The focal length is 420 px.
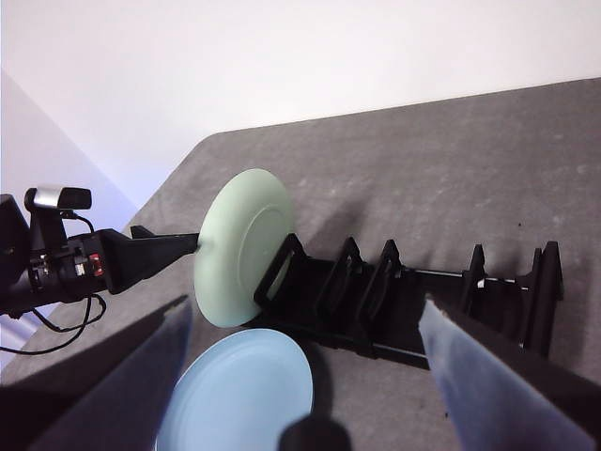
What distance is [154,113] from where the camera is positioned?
1147mm

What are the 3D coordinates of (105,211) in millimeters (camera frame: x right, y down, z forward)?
(-756, -45, 1588)

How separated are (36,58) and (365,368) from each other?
1.253 m

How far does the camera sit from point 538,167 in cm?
55.3

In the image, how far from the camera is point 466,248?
20.32 inches

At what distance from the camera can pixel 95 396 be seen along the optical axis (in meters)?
0.079

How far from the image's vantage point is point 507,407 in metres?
0.087

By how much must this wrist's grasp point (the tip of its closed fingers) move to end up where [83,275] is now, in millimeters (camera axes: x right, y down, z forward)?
(-209, 22, 261)

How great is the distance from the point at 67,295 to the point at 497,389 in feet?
1.337

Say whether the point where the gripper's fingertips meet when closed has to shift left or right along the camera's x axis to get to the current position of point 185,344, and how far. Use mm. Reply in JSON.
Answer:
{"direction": "left", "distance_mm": 35}

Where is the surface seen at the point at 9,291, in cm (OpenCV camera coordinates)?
(-26.9, 6.1, 38.3)

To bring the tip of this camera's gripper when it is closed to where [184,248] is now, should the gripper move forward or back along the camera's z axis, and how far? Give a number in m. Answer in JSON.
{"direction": "forward", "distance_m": 0.300}

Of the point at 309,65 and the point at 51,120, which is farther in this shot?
the point at 51,120

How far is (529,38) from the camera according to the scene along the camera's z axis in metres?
0.624

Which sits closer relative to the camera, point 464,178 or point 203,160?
point 464,178

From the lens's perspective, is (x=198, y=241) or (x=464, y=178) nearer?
(x=198, y=241)

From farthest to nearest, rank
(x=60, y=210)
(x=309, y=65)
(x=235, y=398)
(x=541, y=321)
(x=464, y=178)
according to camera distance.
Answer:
(x=309, y=65)
(x=464, y=178)
(x=235, y=398)
(x=60, y=210)
(x=541, y=321)

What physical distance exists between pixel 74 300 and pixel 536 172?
55.4cm

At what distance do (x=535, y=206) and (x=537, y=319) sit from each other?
0.713 feet

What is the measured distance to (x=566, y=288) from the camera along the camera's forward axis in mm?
430

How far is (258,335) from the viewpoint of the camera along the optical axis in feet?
1.759

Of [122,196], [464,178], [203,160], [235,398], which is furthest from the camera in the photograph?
[122,196]

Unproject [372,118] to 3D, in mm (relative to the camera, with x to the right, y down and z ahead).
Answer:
(124, -204, 820)

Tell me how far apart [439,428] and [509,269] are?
190mm

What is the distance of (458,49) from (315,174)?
0.308m

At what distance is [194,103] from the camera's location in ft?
3.450

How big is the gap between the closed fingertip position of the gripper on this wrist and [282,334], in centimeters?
39.8
